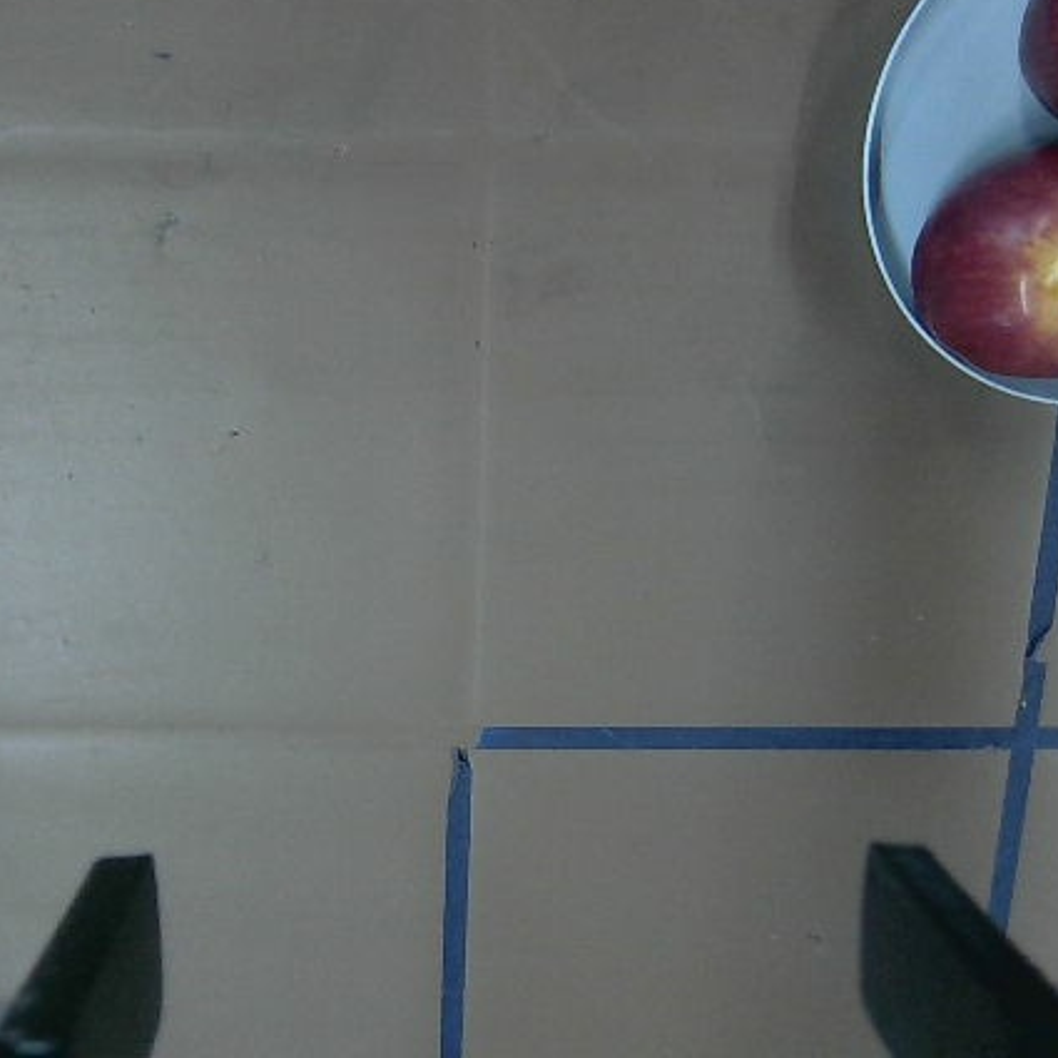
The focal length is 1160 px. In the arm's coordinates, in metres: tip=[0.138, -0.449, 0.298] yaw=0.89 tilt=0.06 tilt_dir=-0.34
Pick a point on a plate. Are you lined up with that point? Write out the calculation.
Plate: at (952, 100)
Where the gripper would land: (440, 492)
Error right in the picture: about 0.190 m
Error up in the picture: about 0.144 m
Picture right, in the arm's axes = (cos(yaw), sin(yaw)) = (cos(0.89), sin(0.89)) = (0.629, 0.777)
Picture up, in the arm's axes = (-sin(yaw), cos(yaw)) = (-0.777, 0.629)
Move = error right * picture right + error up * picture up = 0.190 * (0.629, 0.777) + 0.144 * (-0.777, 0.629) = (0.008, 0.238) m
Goal = tip + move = (0.138, -0.449) + (0.008, 0.238) = (0.146, -0.211) m
Distance to move = sqrt(0.008^2 + 0.238^2) = 0.238 m
Lined up (within 0.02 m)? 0.238 >= 0.02, so no
